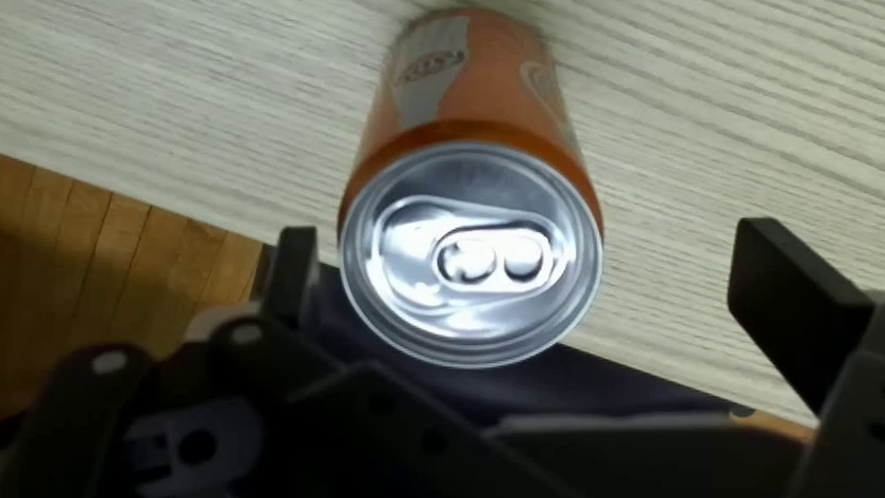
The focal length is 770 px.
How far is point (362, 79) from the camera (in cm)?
25.3
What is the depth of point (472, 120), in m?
0.153
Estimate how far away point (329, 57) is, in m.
0.251
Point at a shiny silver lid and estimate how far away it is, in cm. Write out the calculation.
Location: (470, 234)
Edges: (341, 254), (601, 254)
Apparent size = 601 - 341 = 260 px
Physical size ≈ 5.3 cm
Depth = focal length * physical size / apparent size = 770 * 5.3 / 260 = 15.7 cm
